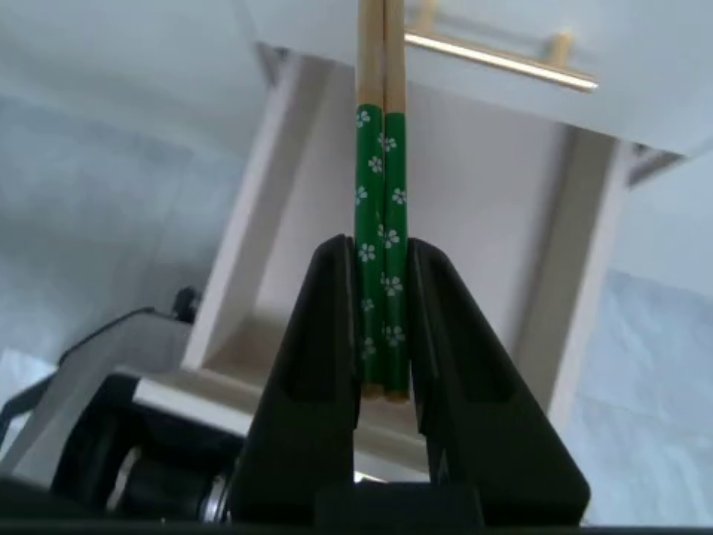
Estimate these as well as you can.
From where the picture was taken, the spot at pixel 109,150 is about 40 inches away.
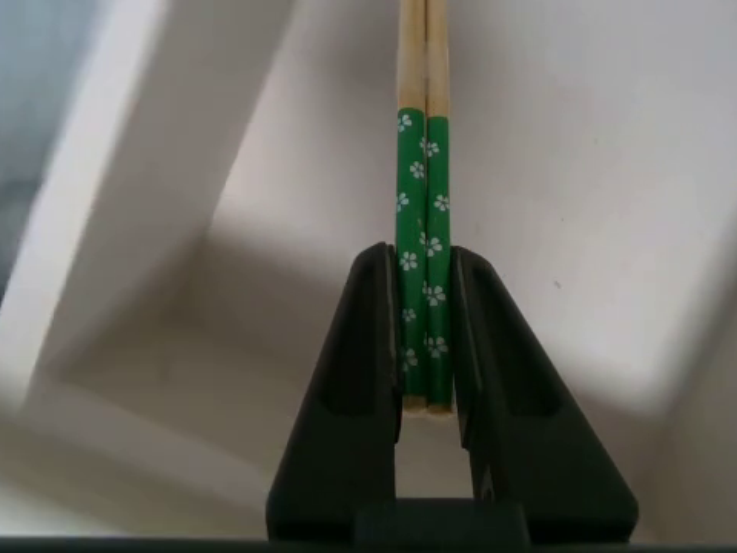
From where the picture was taken, the spot at pixel 522,291 is about 12 inches away.
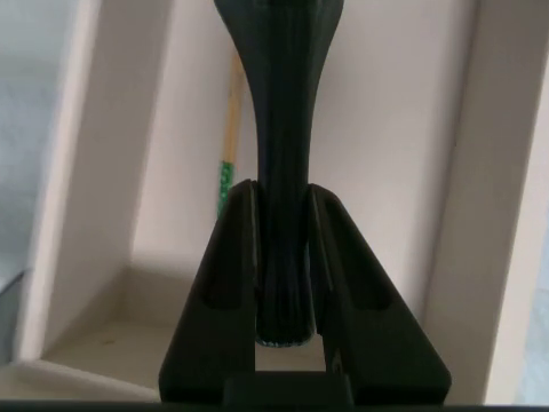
From where the picture was taken, the spot at pixel 333,143 is about 15 inches away.
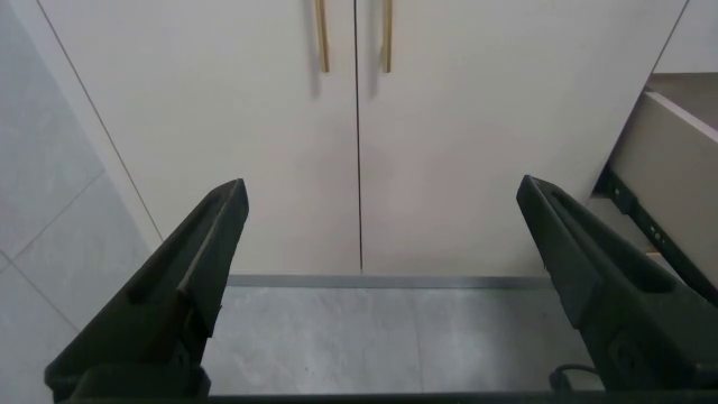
From where the picture was taken, the spot at pixel 274,53 is about 19 inches away.
